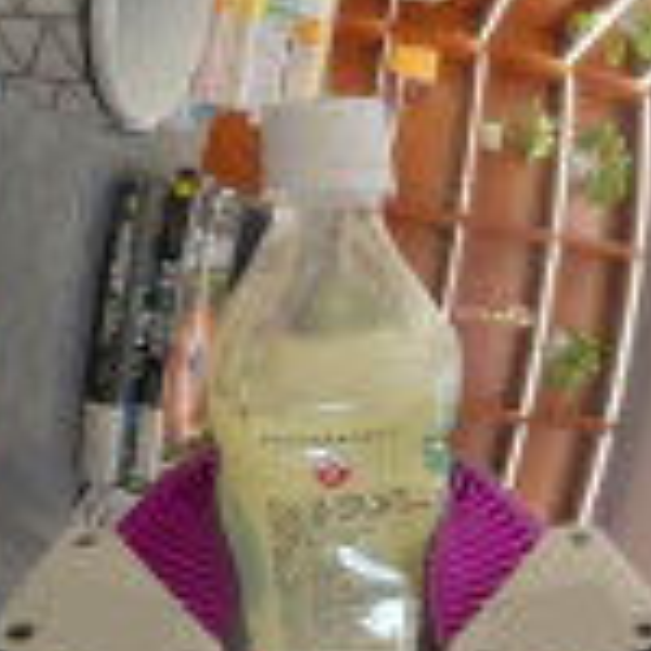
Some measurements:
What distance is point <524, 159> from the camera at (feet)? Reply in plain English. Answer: From where the picture was taken, point <524, 159> is about 7.8 feet away.
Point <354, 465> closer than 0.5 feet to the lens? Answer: Yes
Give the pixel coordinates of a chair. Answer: I can't find the chair in this picture.
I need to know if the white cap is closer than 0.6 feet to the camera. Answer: Yes
